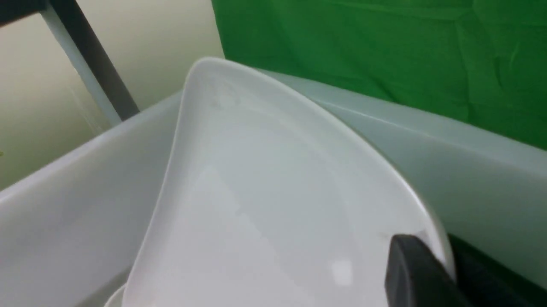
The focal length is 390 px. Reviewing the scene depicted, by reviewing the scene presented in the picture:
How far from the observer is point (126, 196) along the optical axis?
0.414m

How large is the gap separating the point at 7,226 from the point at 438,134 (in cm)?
37.7

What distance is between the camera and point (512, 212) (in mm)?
268

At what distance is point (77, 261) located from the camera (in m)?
0.401

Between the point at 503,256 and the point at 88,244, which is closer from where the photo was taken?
the point at 503,256

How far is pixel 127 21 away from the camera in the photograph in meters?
0.743

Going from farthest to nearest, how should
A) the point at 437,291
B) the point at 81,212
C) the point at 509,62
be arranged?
1. the point at 81,212
2. the point at 509,62
3. the point at 437,291

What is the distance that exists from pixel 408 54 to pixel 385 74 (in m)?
0.031

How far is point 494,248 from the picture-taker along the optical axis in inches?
11.68

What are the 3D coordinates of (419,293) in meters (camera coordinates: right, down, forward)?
(0.029, 0.028, 0.082)

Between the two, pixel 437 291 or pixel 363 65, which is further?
pixel 363 65

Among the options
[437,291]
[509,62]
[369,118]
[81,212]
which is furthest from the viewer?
[81,212]

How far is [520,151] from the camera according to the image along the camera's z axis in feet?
0.840

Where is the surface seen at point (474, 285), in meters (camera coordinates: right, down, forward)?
(0.042, 0.027, 0.084)

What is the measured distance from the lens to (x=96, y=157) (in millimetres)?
385

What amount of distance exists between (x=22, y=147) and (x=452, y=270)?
96.4cm

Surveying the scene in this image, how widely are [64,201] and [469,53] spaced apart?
1.242ft

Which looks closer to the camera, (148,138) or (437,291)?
(437,291)

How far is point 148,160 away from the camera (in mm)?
416

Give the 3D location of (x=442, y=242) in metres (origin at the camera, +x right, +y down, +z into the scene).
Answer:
(0.041, 0.021, 0.100)

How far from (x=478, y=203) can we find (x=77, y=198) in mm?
359

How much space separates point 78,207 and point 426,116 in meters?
0.334

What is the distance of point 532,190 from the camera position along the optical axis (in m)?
0.249
